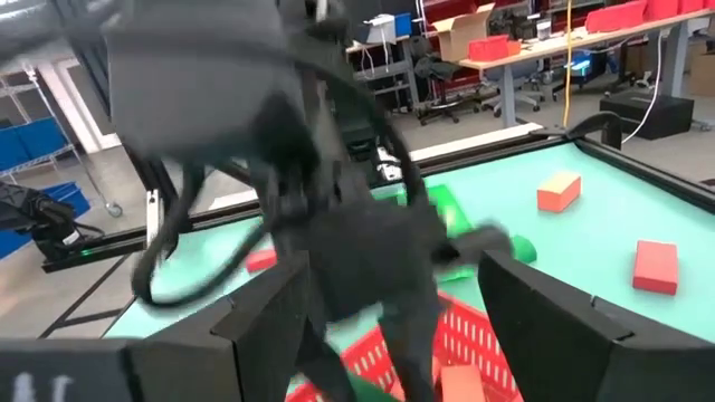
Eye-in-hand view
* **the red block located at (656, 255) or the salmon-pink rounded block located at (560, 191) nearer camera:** red block
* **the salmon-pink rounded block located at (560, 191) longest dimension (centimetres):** 6.6
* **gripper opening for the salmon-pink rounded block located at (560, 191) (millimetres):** 40
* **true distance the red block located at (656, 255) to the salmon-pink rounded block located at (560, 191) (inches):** 5.3
